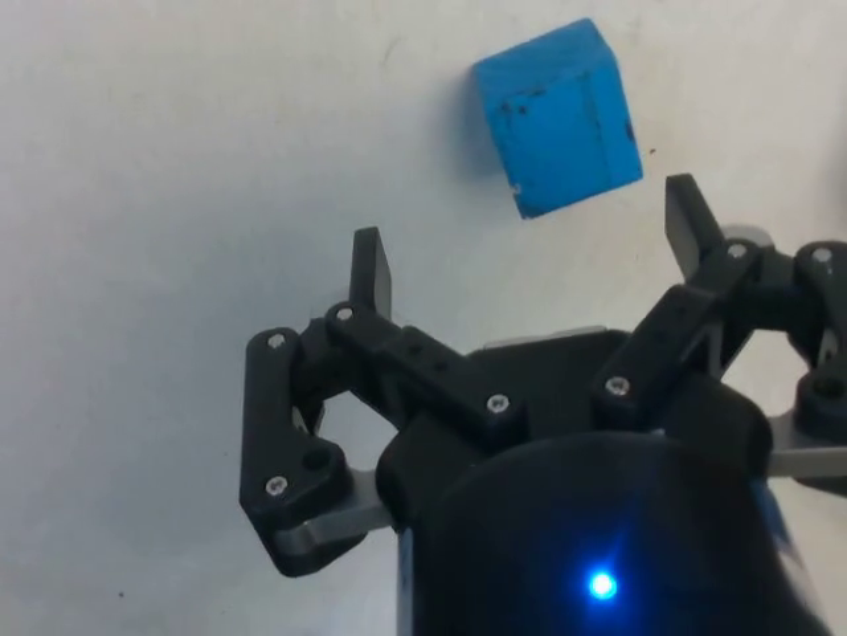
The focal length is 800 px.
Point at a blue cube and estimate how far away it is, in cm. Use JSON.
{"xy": [553, 100], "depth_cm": 28.6}
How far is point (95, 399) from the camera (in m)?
0.43
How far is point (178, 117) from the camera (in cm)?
33.9
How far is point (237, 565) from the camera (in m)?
0.51
